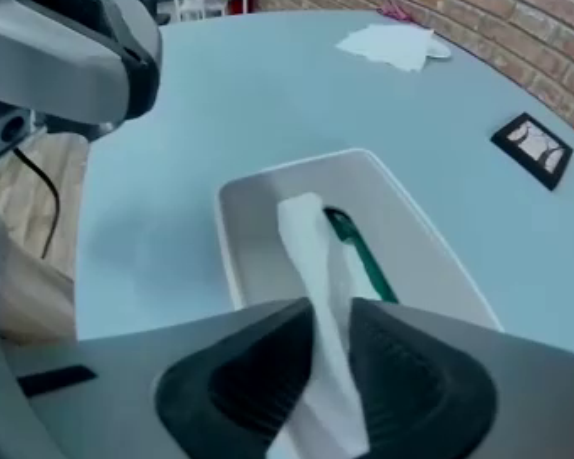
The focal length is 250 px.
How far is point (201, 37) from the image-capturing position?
446mm

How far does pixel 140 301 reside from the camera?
7.83 inches

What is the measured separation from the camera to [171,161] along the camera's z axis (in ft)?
0.88

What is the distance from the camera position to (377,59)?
0.39 m

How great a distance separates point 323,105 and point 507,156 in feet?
0.89

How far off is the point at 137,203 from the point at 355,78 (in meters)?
0.35

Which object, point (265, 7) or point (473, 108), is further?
point (265, 7)

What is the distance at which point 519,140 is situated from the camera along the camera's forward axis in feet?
0.86

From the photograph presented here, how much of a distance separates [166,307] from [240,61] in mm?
390

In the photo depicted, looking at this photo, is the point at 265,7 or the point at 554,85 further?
the point at 265,7

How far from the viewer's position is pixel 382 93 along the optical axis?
1.070ft

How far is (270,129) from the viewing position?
0.29 m

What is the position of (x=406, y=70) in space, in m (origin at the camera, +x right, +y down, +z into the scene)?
(0.212, -0.287, 0.369)

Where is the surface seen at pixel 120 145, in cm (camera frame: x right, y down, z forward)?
(-20.9, -9.3, 28.4)

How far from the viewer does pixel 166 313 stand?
195 mm

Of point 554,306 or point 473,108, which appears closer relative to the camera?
point 554,306

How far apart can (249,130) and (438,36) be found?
0.66 m

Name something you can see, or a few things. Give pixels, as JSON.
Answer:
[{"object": "white tissue", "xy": [309, 250]}]
